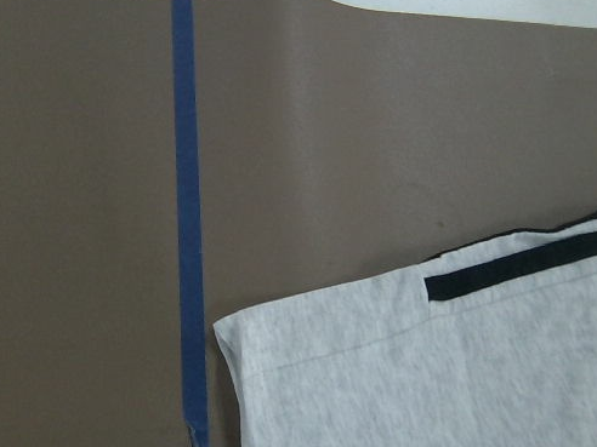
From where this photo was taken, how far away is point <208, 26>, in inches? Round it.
about 11 inches
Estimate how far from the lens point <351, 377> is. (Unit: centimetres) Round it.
about 24 centimetres
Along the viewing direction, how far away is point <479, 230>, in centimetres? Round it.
about 28 centimetres
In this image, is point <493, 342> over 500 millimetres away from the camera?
no
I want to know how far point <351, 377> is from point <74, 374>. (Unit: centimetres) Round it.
about 11 centimetres
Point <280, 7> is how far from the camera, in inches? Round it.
about 11 inches
